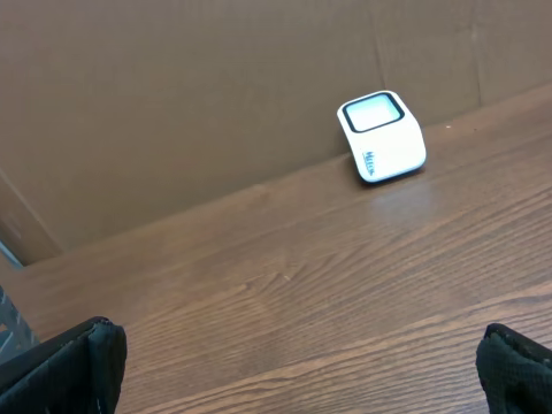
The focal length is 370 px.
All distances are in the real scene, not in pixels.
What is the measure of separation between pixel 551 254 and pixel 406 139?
21.7 centimetres

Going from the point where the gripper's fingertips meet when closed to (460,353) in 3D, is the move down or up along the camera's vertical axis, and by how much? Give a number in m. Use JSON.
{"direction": "down", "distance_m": 0.069}

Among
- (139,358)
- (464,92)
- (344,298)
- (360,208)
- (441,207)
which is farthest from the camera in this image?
(464,92)

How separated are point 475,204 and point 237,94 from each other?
0.376 metres

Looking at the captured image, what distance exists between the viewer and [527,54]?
21.56 inches

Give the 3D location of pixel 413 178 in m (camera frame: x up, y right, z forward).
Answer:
(0.036, 0.178, 0.471)

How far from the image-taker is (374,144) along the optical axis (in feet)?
1.526

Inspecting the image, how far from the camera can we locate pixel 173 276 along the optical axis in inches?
18.95

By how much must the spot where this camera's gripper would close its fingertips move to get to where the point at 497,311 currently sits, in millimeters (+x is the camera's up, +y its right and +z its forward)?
(-44, 162, 174)

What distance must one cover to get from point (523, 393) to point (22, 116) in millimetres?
713

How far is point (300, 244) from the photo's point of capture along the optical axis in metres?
0.439

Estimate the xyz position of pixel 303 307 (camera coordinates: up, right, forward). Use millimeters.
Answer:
(-94, 26, 349)

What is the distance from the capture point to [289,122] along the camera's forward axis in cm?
60.1

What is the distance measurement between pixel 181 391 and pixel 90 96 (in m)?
0.467

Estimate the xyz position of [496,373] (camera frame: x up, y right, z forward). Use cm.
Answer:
(-3.9, 5.2, 8.4)

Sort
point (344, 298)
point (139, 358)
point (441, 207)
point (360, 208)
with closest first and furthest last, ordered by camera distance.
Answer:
point (344, 298)
point (139, 358)
point (441, 207)
point (360, 208)

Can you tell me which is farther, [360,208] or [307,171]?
[307,171]

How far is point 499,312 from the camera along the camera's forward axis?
26.7cm

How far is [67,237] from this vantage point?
0.708 meters

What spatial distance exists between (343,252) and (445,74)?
0.358 meters

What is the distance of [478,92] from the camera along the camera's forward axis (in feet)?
1.886

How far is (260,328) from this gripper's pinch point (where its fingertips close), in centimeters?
26.4

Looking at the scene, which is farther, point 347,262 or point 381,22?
point 381,22

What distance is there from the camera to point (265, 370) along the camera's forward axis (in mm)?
304

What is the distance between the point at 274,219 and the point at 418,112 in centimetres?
29.8

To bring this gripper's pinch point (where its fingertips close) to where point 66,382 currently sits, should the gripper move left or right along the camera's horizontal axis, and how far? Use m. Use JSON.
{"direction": "left", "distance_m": 0.048}

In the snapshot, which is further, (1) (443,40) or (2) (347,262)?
(1) (443,40)
